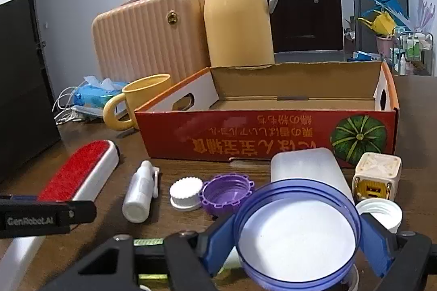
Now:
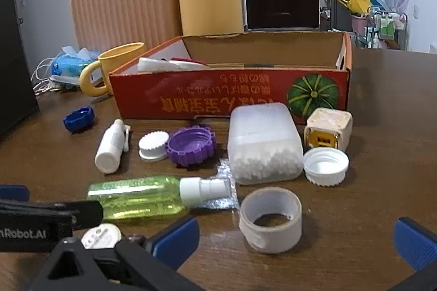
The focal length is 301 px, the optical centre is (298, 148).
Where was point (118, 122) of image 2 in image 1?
[146, 164]
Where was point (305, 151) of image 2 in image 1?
[355, 202]
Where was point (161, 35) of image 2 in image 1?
[187, 65]
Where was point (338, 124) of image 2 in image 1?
[389, 172]
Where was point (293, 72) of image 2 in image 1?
[338, 113]
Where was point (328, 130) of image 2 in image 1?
[379, 179]
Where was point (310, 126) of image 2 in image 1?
[359, 174]
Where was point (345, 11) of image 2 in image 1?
[370, 32]
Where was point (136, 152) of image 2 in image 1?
[167, 199]
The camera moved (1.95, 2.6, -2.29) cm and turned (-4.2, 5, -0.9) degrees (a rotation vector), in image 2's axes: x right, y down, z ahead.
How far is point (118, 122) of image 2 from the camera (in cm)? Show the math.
In image 1: (146, 164)
Lens distortion: too large to triangulate
Depth by eye ~ 33.5 cm
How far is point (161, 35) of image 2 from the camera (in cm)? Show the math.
In image 1: (187, 65)
Lens distortion: too large to triangulate
Depth by eye ~ 57.7 cm
